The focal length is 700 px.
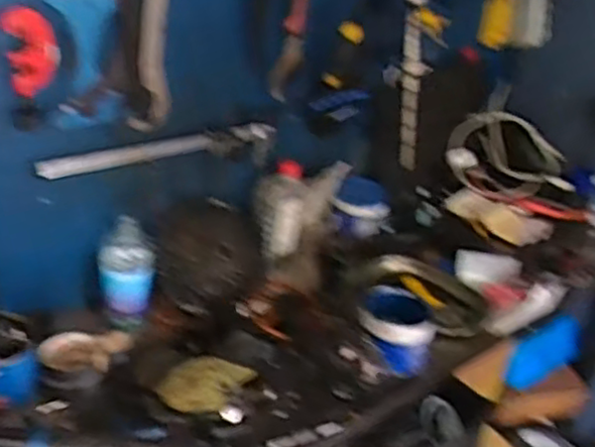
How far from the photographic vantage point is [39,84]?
841 mm

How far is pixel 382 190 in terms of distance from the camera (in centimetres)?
137.5

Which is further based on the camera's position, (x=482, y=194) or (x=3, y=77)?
(x=482, y=194)

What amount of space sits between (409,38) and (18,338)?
831mm

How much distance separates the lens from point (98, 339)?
950 millimetres

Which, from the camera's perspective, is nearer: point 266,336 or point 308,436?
point 308,436

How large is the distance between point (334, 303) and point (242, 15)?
47.6cm

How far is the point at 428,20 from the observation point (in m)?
1.365

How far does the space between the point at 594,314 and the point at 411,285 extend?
53.0 cm

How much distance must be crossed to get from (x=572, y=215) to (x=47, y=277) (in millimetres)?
1000

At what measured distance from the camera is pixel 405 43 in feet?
4.147

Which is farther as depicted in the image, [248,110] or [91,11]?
[248,110]

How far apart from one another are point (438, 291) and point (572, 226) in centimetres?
36.2

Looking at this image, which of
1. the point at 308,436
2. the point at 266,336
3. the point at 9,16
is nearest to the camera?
the point at 9,16

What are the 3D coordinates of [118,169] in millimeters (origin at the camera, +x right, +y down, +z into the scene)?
(-258, -79, 988)

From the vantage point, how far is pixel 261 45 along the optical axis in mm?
1096

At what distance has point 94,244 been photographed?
1010mm

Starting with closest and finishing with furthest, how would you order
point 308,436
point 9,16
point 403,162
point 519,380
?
point 9,16
point 308,436
point 403,162
point 519,380

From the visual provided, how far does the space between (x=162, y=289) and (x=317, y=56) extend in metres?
0.453

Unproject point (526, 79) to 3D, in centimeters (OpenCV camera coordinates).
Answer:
(46.9, -29.6, 145.3)

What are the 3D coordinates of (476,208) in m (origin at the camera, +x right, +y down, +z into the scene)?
(0.347, -0.030, 1.379)

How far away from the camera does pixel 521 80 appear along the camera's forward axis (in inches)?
57.46

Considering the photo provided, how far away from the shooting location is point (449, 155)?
1465mm
